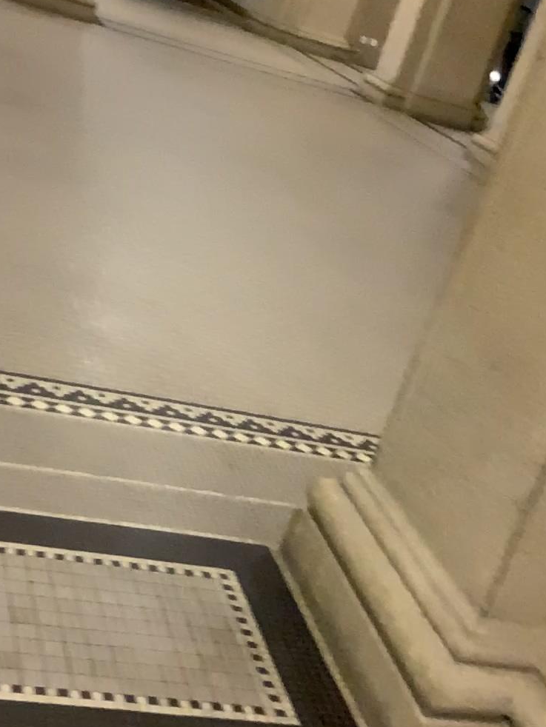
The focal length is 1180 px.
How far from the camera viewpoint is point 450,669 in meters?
2.09

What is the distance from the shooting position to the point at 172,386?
336cm

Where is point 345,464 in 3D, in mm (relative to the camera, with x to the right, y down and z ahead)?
(164, 230, 2719)

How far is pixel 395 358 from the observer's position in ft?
14.0

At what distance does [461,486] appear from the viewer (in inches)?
86.2

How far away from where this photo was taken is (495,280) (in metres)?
2.18

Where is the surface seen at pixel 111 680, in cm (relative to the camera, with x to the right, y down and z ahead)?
(-28, 56, 206)

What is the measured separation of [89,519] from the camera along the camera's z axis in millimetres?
2531

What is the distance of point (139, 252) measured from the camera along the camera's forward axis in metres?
4.44

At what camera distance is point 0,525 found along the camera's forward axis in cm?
239

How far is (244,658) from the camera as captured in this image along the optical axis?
225 centimetres

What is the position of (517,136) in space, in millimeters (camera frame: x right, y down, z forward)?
(443, -412, 2174)
